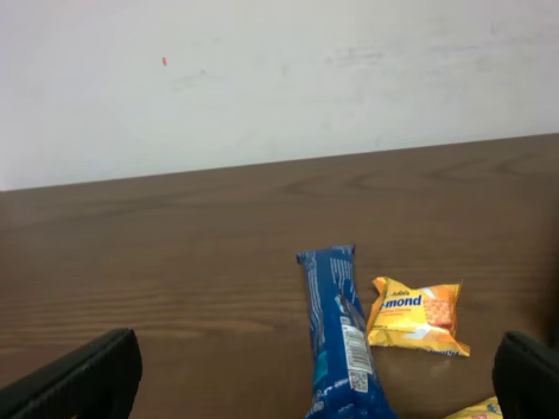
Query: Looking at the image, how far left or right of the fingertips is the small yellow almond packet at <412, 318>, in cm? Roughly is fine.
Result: right by 7 centimeters
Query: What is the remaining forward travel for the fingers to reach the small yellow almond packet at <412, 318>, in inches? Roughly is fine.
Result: roughly 6 inches
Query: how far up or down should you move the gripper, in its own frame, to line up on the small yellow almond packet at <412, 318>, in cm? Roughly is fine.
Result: down by 12 centimeters
